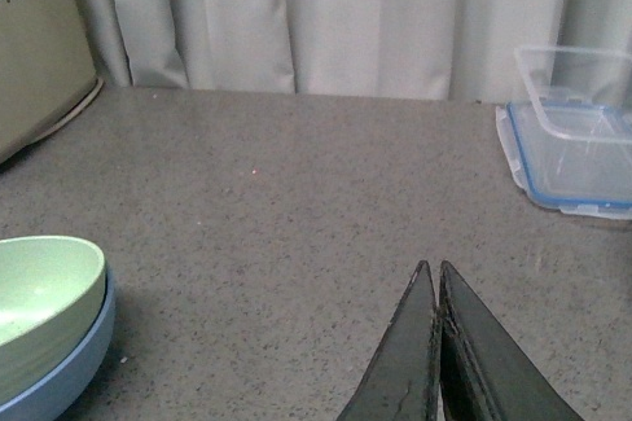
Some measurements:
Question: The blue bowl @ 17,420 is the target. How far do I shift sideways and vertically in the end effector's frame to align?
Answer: Move 17.5 centimetres left and 15.3 centimetres down.

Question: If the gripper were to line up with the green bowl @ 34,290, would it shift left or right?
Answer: Left.

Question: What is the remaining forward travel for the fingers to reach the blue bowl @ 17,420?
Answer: 6.7 centimetres from the fingertips.

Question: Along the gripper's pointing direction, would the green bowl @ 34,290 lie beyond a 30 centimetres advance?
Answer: No.

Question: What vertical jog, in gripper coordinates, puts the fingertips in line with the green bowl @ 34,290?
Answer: Move the gripper 16.3 centimetres down.

